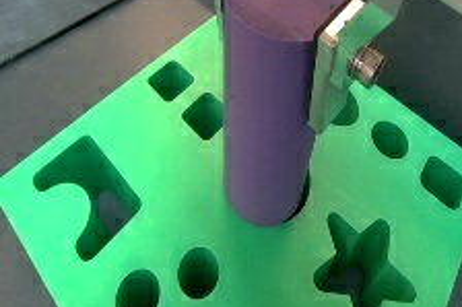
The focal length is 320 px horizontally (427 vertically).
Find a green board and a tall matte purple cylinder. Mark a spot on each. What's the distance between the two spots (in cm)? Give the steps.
Green board: pixel (155, 165), depth ≈ 20.3 cm
Tall matte purple cylinder: pixel (275, 3), depth ≈ 12.3 cm
Gap in the image plane ≈ 8.8 cm
Depth gap = 20.3 - 12.3 = 8.0 cm
Total distance = √(gap in the image plane² + depth gap²) = √(8.8² + 8.0²) = 11.9 cm
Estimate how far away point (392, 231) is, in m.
0.19
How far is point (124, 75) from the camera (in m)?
0.31
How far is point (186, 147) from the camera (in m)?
0.21
